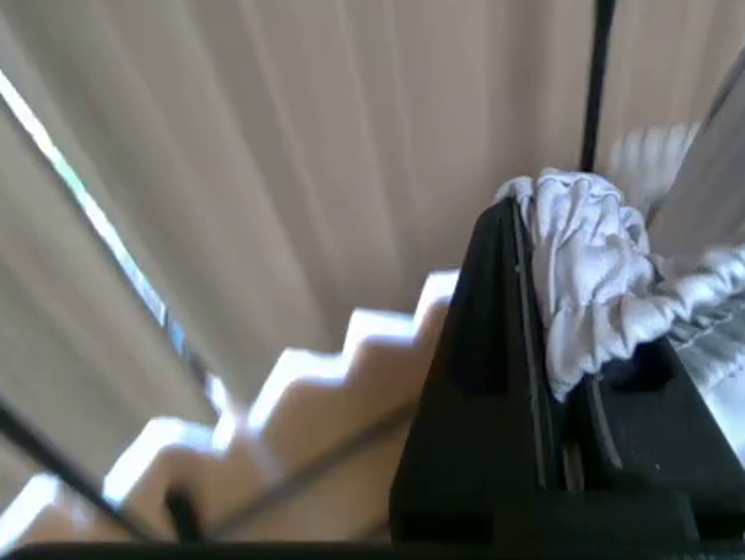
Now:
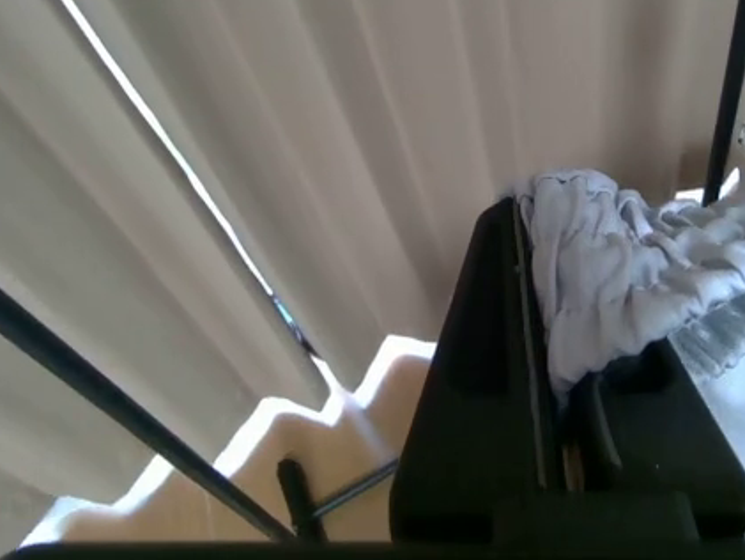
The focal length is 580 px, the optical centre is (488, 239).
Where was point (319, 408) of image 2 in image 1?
[210, 431]
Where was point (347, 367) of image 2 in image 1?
[240, 386]
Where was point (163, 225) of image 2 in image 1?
[42, 237]
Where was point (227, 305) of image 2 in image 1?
[111, 322]
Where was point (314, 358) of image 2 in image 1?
[208, 376]
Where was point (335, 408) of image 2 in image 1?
[225, 432]
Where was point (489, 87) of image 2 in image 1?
[381, 109]
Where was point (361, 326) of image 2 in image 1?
[255, 344]
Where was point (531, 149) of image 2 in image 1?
[423, 169]
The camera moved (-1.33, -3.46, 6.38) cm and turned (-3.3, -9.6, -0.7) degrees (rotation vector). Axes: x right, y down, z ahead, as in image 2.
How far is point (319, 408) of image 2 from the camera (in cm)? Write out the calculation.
Same point in image 1: (210, 431)
Lens distortion: small
With the camera's turn undone = (210, 431) rotated by (3.3, 9.6, 0.7) degrees = (323, 381)
Parallax in y = 381 - 408 = -27 px
Pixels from centre = 381 - 239 = 142 px
Depth = (focal length · move down - pixels from centre · move ahead) / parallax = (580 · (-3.46) - 142 · 6.38) / (-27) = (-2006.8 - 905.96) / (-27) = -2912.76 / (-27) = 107.9 cm
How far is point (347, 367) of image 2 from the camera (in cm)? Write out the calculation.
Same point in image 1: (240, 386)
Lens distortion: small
With the camera's turn undone = (240, 386) rotated by (3.3, 9.6, 0.7) degrees = (349, 342)
Parallax in y = 342 - 367 = -25 px
Pixels from centre = 342 - 239 = 103 px
Depth = (focal length · move down - pixels from centre · move ahead) / parallax = (580 · (-3.46) - 103 · 6.38) / (-25) = (-2006.8 - 657.14) / (-25) = -2663.94 / (-25) = 106.6 cm
